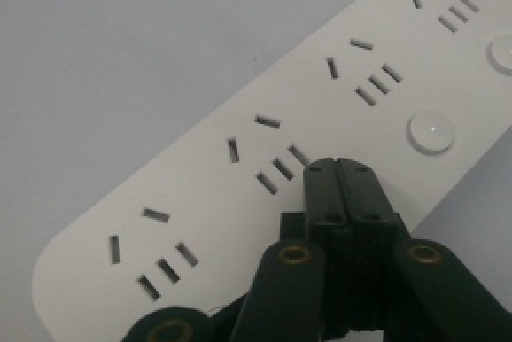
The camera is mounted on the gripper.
After a horizontal flip of the image, would the white power strip sit on the left side of the round button at (x=431, y=132)?
no
If I nudge the round button at (x=431, y=132) closer to the white power strip, which way does it travel in the photo, left or right?
left
